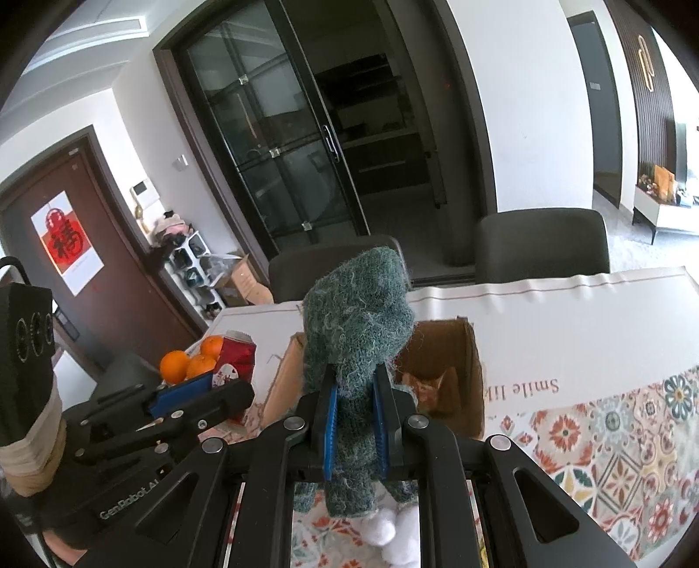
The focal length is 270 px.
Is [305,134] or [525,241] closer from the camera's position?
[525,241]

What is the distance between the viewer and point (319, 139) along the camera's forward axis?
1.23 meters

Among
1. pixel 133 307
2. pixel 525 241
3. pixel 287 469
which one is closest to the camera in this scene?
pixel 287 469

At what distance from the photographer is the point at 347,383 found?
10.4cm

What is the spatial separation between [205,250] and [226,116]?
0.96m

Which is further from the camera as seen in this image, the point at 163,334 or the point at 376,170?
the point at 376,170

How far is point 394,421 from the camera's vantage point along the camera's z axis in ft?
0.26

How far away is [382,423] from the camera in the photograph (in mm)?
80

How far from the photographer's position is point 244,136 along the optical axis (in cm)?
127.5

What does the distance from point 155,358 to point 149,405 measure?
209.1cm

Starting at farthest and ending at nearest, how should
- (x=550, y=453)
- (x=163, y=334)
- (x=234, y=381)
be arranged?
(x=163, y=334)
(x=550, y=453)
(x=234, y=381)

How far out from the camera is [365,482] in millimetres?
97

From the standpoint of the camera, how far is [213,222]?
1610 millimetres

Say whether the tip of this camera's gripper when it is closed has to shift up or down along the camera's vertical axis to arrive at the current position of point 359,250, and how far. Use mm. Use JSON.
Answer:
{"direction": "up", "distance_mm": 153}

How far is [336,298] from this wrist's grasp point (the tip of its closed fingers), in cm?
3.9

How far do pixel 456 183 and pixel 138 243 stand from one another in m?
2.13

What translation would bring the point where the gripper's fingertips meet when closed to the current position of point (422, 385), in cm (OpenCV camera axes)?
(9.3, 7.9, 22.1)

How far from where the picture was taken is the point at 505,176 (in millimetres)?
1037

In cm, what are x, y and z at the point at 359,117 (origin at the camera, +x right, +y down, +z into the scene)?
(7.0, -219.3, 268.7)

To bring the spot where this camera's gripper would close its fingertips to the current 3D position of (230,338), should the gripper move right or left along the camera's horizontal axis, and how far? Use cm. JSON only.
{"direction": "left", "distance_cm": 7.7}

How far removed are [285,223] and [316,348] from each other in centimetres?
166.6

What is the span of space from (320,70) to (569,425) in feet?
11.84

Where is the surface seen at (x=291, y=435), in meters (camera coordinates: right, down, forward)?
(-0.019, 0.040, 0.072)

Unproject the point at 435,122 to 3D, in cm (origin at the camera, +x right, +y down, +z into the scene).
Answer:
(43.2, -94.2, 114.8)

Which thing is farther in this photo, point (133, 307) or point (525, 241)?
point (133, 307)

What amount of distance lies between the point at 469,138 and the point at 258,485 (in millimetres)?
1558

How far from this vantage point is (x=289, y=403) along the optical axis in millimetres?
323
